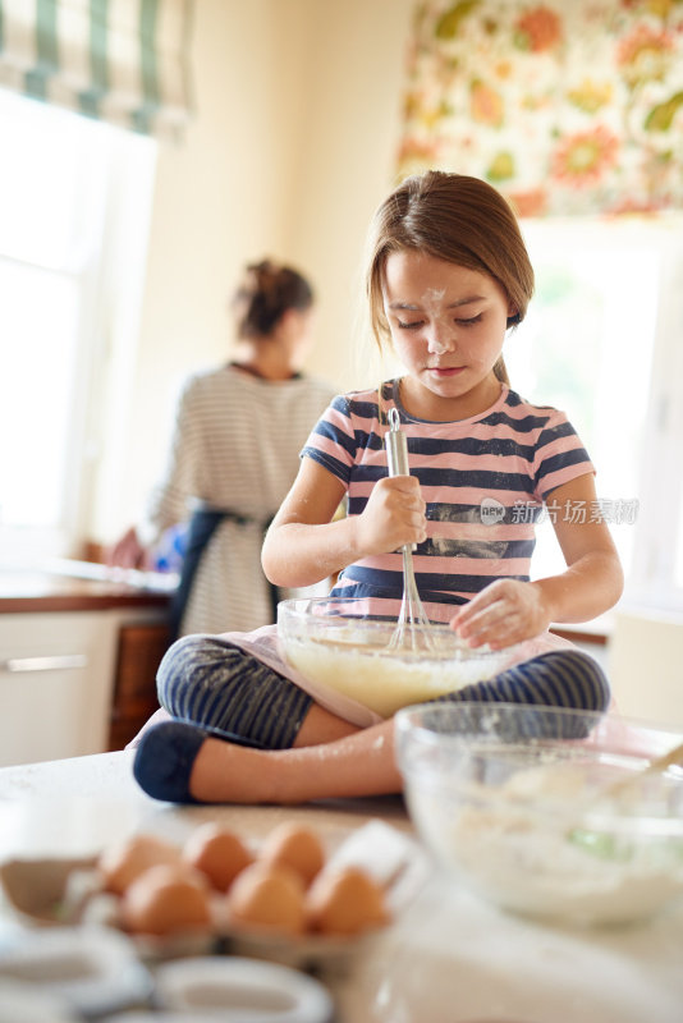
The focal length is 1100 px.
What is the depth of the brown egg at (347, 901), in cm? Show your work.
Edges: (306, 902), (386, 902)
True size ≈ 3.7 cm
Size in pixels = 386 - 306 = 80 px
Depth = focal length * true size / size in pixels = 1100 * 3.7 / 80 = 50.9 cm
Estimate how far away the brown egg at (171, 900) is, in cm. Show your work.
Edges: (120, 904), (210, 904)
True size ≈ 4.0 cm
Size in pixels = 210 - 120 = 90 px
Depth = focal length * true size / size in pixels = 1100 * 4.0 / 90 = 48.9 cm
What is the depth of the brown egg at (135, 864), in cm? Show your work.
Edges: (103, 888), (176, 845)
True size ≈ 4.1 cm
Size in pixels = sqrt((176 - 103)^2 + (888 - 845)^2) = 85 px
Depth = focal length * true size / size in pixels = 1100 * 4.1 / 85 = 53.1 cm
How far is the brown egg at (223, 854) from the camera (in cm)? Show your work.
Edges: (195, 831), (239, 875)
True size ≈ 3.2 cm
Size in pixels = sqrt((239 - 195)^2 + (875 - 831)^2) = 62 px
Depth = focal length * true size / size in pixels = 1100 * 3.2 / 62 = 56.8 cm
